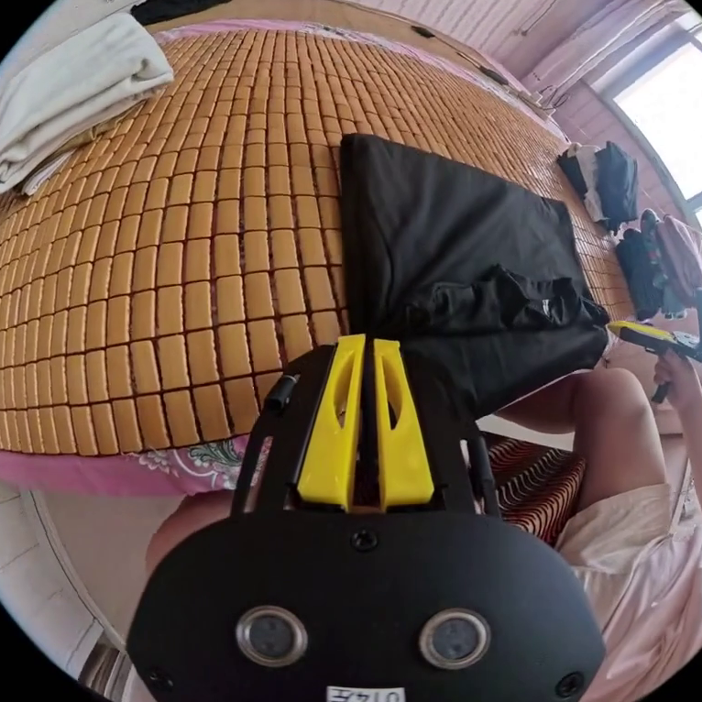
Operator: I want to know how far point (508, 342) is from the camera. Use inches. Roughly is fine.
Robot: 10 in.
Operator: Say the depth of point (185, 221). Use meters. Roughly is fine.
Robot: 0.18 m.
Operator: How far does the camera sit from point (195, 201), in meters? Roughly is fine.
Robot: 0.19 m.
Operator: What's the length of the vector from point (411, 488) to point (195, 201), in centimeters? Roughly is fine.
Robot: 27 cm.
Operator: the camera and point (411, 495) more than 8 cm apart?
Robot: No.
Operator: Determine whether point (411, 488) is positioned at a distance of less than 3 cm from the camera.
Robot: No.
